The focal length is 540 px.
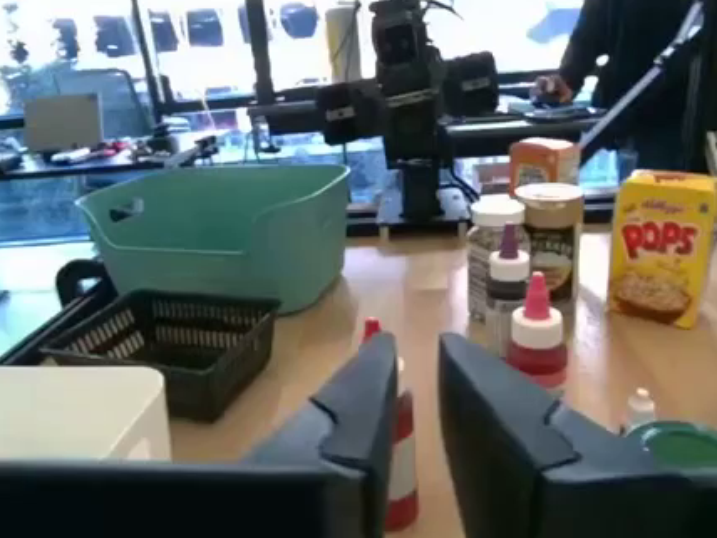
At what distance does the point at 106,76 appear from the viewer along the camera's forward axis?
3.306 meters

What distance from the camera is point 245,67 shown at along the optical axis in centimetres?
341.6

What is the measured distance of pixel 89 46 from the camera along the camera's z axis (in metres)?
3.414

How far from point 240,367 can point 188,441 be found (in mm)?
63

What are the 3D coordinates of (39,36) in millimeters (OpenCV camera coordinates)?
(-2015, -1471, 3394)

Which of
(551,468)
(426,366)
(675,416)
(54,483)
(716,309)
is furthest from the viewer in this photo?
(716,309)

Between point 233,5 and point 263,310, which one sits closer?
point 263,310

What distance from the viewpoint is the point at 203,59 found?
342.4cm

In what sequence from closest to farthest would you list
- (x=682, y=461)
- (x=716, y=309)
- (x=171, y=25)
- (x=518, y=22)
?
(x=682, y=461), (x=716, y=309), (x=518, y=22), (x=171, y=25)

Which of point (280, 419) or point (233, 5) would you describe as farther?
point (233, 5)

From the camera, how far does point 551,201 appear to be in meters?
0.461

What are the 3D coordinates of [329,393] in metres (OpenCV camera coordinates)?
(-0.004, 0.018, 0.077)

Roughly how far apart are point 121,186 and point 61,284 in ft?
0.448

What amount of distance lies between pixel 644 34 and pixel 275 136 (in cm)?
92.3

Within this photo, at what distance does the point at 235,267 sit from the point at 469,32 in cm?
307.7

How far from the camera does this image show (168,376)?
37.9cm

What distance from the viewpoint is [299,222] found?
506 mm

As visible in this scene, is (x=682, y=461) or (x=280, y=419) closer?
(x=682, y=461)

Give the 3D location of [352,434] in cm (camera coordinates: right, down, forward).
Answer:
(-0.1, 2.0, 6.5)

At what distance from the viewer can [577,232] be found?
0.473m

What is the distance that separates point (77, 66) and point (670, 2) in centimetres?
339.6

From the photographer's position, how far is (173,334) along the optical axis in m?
0.501

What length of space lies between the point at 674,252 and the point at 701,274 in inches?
1.04
